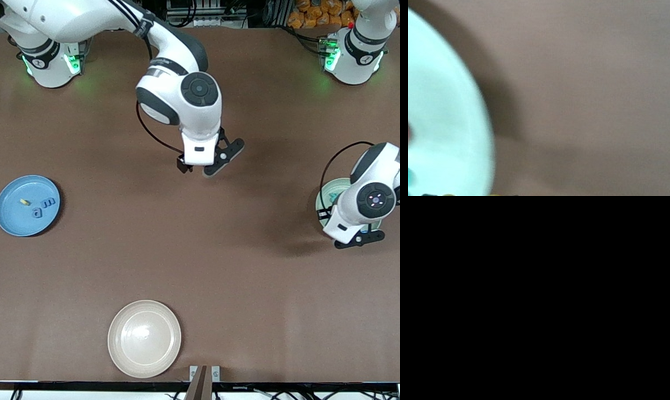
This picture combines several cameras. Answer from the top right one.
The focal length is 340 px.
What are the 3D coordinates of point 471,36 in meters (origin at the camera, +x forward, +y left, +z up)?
(0.201, 0.040, 0.037)

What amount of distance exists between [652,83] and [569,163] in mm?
72

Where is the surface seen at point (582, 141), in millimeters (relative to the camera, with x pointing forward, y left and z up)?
(222, -27, -27)

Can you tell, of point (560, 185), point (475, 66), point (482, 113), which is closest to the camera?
point (482, 113)

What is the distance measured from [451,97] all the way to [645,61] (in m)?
0.116

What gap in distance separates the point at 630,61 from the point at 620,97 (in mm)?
22

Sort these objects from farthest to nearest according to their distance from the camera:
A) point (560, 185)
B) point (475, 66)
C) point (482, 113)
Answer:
point (560, 185) > point (475, 66) > point (482, 113)

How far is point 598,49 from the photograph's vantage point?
198 mm

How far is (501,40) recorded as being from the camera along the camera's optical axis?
7.89 inches

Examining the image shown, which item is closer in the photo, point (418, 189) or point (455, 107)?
point (455, 107)

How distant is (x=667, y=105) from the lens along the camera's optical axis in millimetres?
208

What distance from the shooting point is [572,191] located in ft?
0.779

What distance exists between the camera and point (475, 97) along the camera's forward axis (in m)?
0.183

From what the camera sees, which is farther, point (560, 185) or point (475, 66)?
point (560, 185)

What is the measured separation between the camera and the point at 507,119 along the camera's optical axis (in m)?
0.220

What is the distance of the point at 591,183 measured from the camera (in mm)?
233

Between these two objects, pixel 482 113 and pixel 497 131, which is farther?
pixel 497 131

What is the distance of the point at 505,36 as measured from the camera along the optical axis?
0.199 m

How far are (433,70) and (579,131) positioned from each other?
0.099 m

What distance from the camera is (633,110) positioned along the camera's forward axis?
0.692 ft

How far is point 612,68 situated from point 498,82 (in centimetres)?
6.7

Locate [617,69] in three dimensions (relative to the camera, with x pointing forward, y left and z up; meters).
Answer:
(0.202, -0.044, 0.016)
